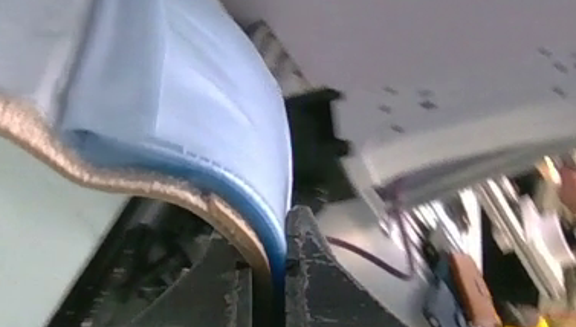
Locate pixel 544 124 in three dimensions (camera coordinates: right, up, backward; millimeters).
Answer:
(171, 26, -439)

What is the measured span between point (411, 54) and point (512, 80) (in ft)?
1.147

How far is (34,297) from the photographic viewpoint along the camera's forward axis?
1.312 feet

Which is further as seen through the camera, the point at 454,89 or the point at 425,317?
the point at 425,317

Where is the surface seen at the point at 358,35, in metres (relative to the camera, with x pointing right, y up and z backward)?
(0.084, 0.153, -0.785)

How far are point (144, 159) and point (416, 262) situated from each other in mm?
843

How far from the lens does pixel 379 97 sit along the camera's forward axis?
47.6cm

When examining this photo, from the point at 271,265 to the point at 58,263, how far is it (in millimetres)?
353

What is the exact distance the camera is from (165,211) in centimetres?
51.6

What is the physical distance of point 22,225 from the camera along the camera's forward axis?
0.412 metres

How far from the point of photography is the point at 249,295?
0.096 m

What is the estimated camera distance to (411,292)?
858 millimetres

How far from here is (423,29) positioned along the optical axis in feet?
2.513

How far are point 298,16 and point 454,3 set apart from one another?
0.181 meters

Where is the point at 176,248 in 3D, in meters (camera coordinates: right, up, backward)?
(-0.085, -0.064, -0.502)

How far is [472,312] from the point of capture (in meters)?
0.892

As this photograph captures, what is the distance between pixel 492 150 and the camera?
1.504 feet

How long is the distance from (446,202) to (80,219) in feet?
2.571
